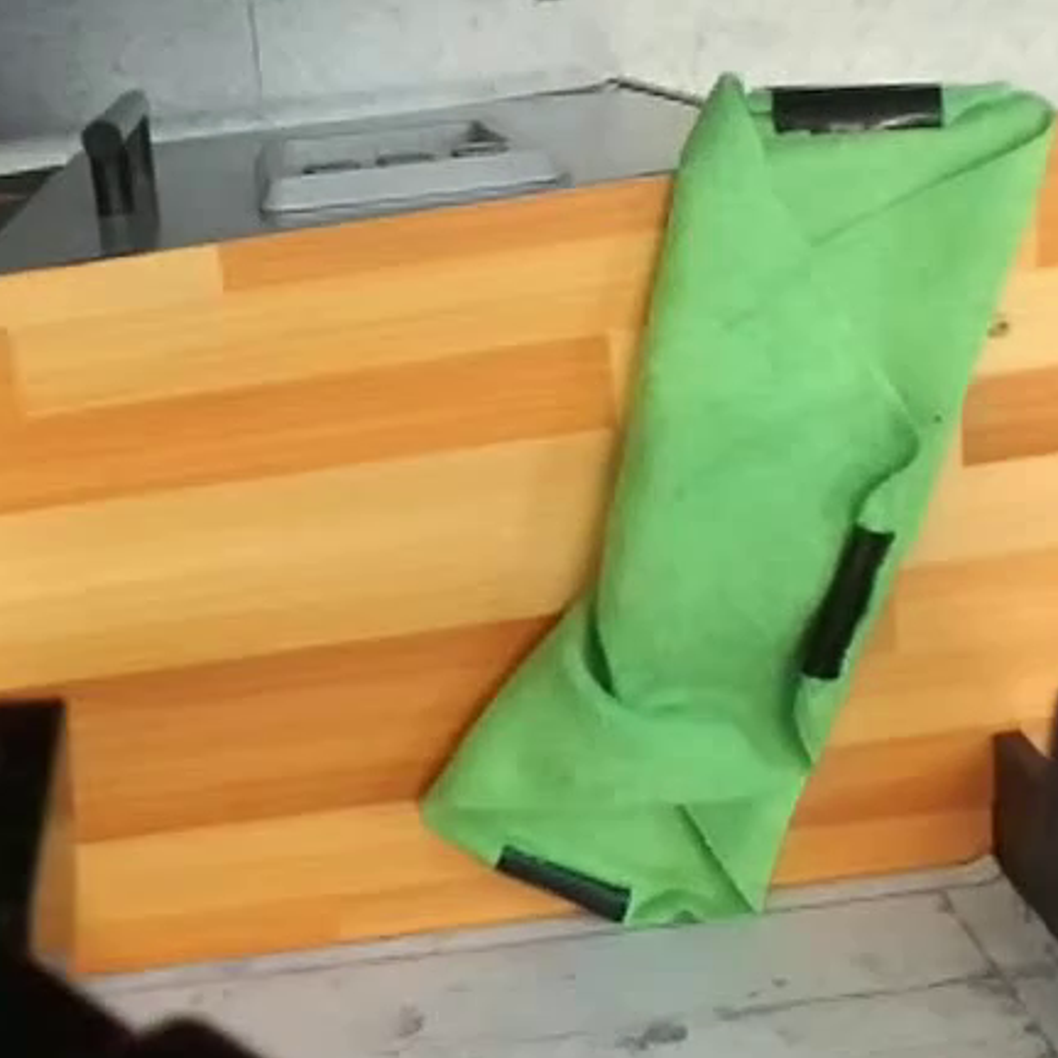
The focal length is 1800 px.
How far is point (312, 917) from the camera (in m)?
0.65
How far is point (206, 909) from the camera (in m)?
0.65
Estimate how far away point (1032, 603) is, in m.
0.60
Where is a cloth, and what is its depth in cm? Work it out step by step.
Location: (843, 233)
Edge pixels: (578, 897), (884, 131)
Apparent size = √((884 − 578)² + (897 − 131)²) = 825 px
Real size ≈ 27.3 cm
Depth = focal length × real size / apparent size = 1800 × 27.3 / 825 = 59.6 cm
